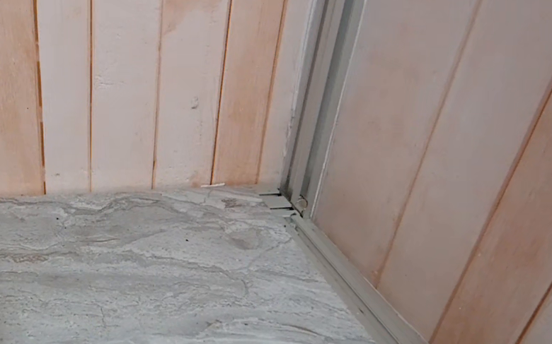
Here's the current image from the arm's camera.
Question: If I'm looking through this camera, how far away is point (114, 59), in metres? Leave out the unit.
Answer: 0.452

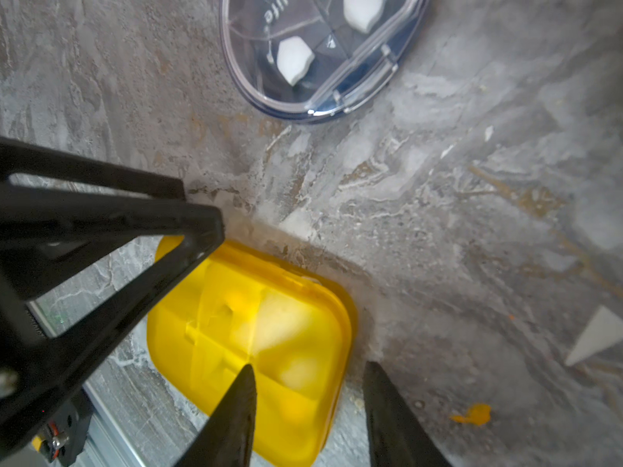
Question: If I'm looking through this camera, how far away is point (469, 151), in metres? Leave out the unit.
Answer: 0.083

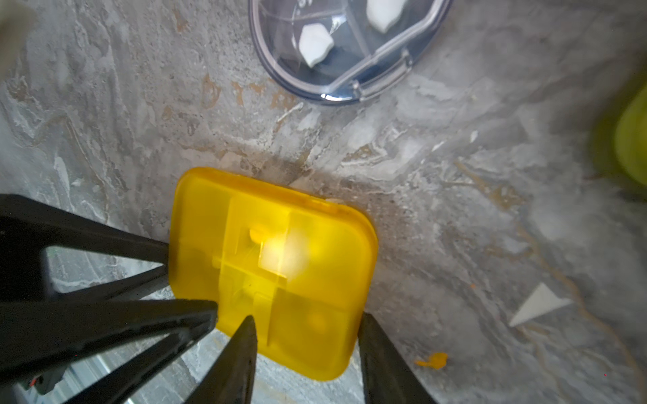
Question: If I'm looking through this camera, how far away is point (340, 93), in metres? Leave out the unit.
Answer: 0.084

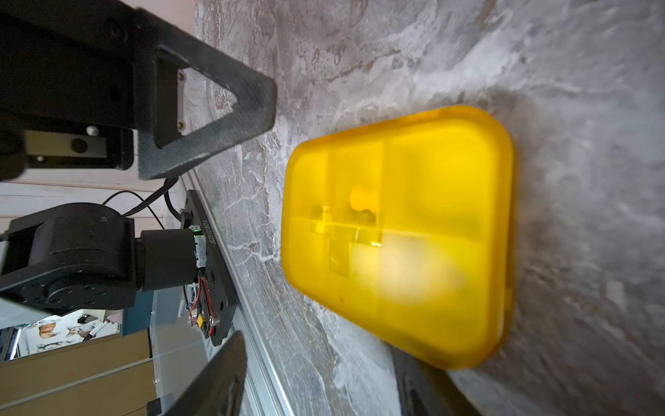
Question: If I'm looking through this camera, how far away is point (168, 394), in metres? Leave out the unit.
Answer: 0.461

